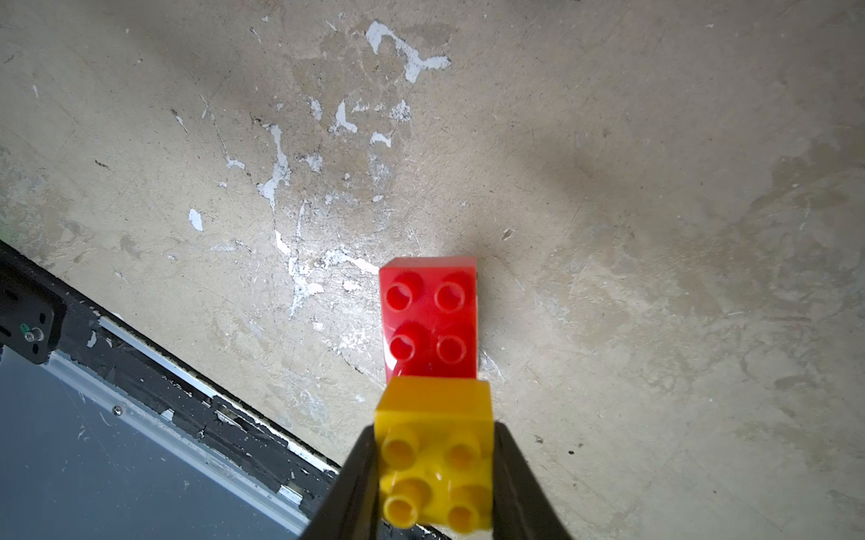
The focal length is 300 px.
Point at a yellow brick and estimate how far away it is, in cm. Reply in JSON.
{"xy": [434, 415], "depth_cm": 8.0}
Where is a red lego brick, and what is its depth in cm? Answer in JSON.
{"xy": [428, 285], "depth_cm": 10.0}
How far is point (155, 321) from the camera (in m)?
0.28
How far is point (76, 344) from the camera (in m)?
0.30
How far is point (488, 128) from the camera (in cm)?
21.0
